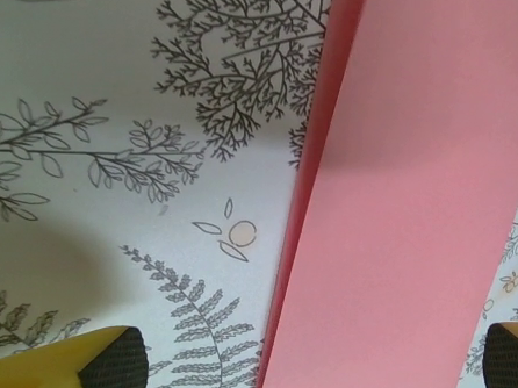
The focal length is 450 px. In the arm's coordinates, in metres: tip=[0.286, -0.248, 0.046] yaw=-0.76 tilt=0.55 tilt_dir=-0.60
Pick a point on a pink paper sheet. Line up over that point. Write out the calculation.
Pink paper sheet: pixel (468, 23)
Where the gripper would land: (251, 272)
Gap right in the image ≈ 0.069 m
Gap up in the image ≈ 0.060 m
Image right, in the arm's axes = (cos(yaw), sin(yaw)) = (cos(-0.76), sin(-0.76)) = (0.725, -0.689)
Image up, in the arm's axes = (-sin(yaw), cos(yaw)) = (0.689, 0.725)
Move = gap right × image right + gap up × image up = 0.069 × (0.725, -0.689) + 0.060 × (0.689, 0.725) = (0.091, -0.004) m
Target = tip + move = (0.286, -0.248) + (0.091, -0.004) = (0.377, -0.252) m
Distance to move = √(0.091² + (-0.004)²) = 0.091 m
Already lined up (within 0.02 m)? 0.091 ≥ 0.02, so no
